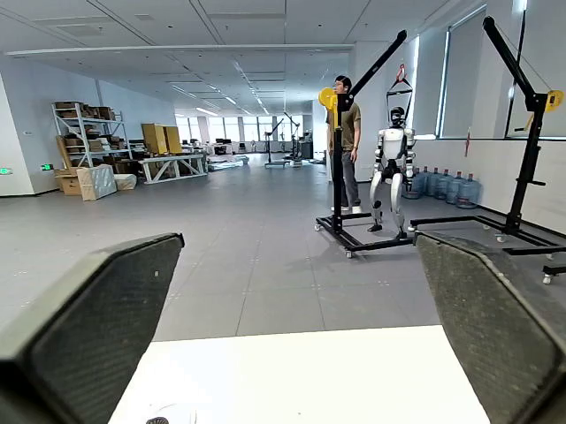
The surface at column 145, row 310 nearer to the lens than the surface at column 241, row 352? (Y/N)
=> Y
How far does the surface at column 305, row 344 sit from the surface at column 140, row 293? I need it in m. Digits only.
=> 0.355
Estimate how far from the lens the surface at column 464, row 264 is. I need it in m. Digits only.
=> 0.071
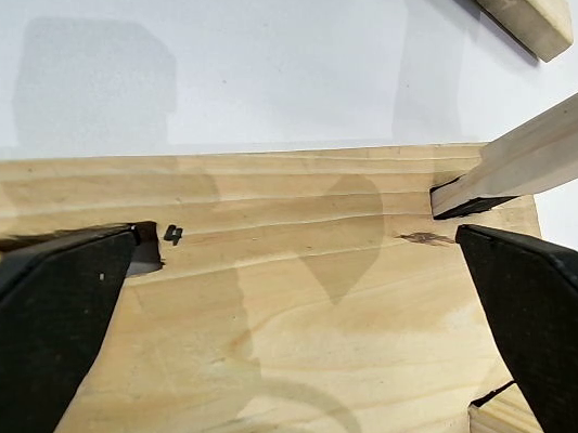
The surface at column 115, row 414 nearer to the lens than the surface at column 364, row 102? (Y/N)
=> Y
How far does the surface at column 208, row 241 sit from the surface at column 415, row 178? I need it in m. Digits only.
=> 0.096
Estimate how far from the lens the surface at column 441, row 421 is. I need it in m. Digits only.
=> 0.136
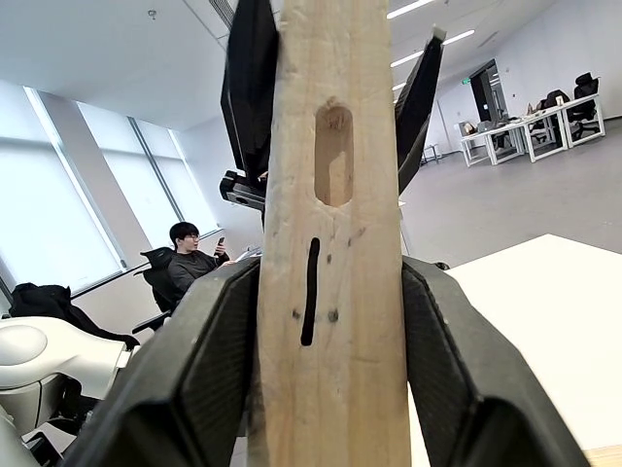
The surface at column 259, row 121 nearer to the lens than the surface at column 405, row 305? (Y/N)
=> N
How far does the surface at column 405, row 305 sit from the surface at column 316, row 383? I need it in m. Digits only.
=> 0.030
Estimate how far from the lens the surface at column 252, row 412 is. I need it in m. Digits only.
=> 0.074
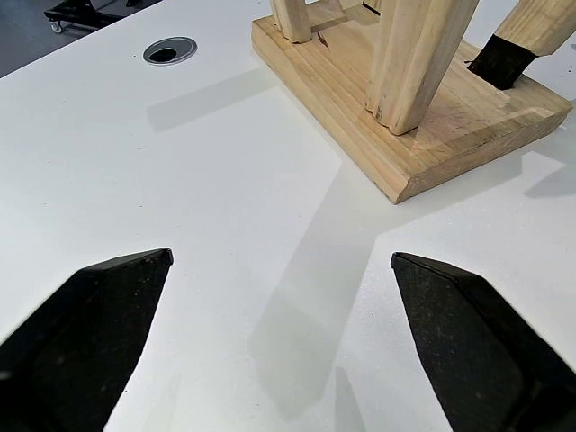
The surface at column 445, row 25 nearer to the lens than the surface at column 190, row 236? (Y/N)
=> Y
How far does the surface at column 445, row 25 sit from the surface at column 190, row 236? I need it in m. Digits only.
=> 0.172
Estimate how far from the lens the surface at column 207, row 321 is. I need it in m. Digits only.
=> 0.151
